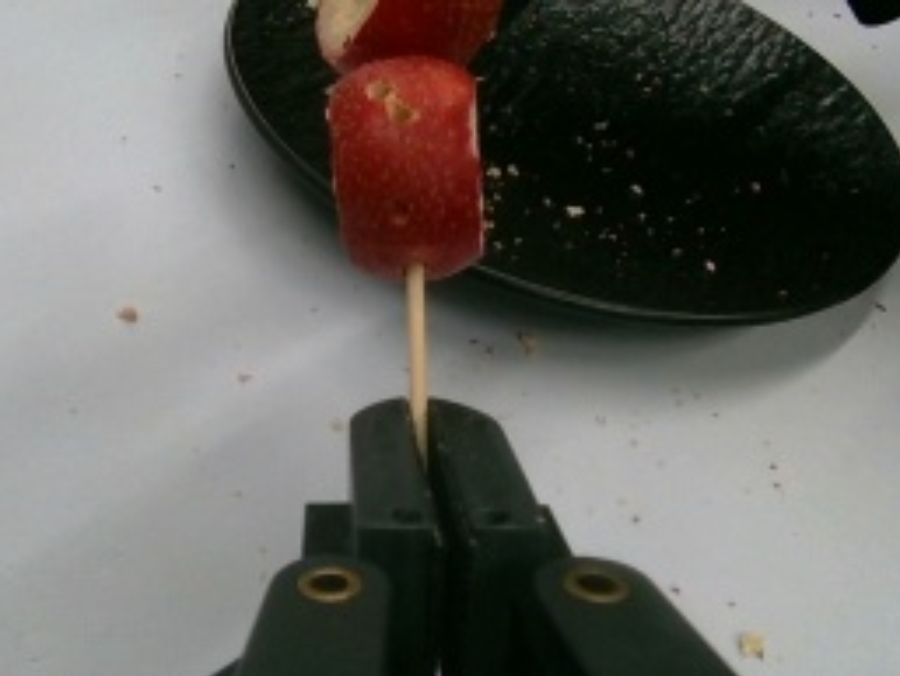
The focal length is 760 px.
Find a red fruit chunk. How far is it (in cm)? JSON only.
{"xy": [404, 138], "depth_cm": 9.3}
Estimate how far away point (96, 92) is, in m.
0.229
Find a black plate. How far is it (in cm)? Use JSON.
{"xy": [698, 183], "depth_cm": 22.8}
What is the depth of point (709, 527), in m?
0.166
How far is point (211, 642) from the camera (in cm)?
13.6
